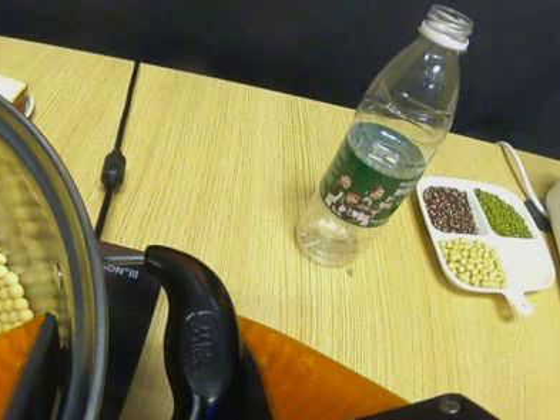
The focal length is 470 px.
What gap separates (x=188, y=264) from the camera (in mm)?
144

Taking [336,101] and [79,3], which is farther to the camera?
[336,101]

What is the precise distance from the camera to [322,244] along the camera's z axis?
0.35 metres

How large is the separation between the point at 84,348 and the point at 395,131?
0.735 ft

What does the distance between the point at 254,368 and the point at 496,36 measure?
648mm

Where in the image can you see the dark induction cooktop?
(121, 296)

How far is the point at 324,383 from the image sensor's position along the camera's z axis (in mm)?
108

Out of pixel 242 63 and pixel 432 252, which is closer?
pixel 432 252

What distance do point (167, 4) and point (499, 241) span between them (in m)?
0.51

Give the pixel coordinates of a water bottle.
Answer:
(385, 155)

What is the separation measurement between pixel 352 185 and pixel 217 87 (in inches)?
11.53

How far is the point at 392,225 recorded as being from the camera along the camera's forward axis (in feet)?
1.41

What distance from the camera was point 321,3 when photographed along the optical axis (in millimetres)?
533

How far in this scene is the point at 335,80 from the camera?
24.68 inches

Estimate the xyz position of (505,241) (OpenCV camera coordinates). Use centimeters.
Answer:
(24.2, 4.8, 44.3)

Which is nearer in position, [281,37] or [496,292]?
[496,292]

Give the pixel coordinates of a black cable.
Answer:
(113, 163)

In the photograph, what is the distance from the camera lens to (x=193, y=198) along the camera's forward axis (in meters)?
0.38

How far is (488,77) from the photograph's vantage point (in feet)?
2.07

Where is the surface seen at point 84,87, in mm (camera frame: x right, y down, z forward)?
(-209, -149, 443)
